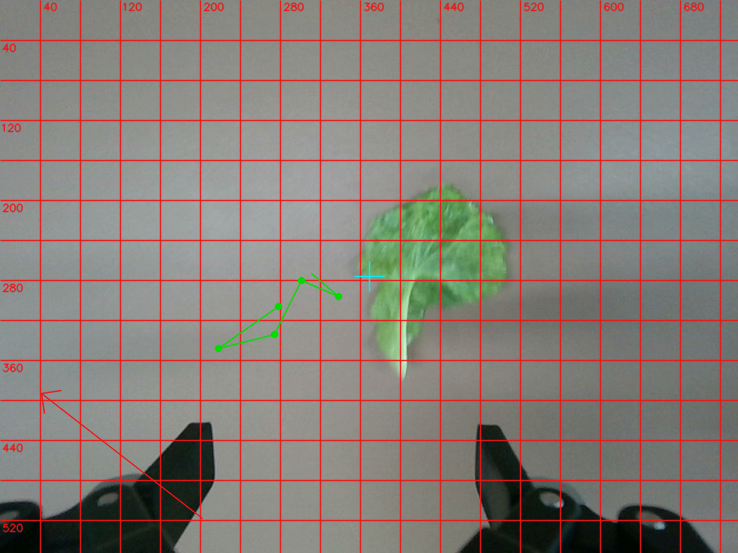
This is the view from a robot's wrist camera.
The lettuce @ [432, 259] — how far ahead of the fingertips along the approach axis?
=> 245 millimeters
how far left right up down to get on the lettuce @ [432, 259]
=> 64 millimeters to the right / 61 millimeters up
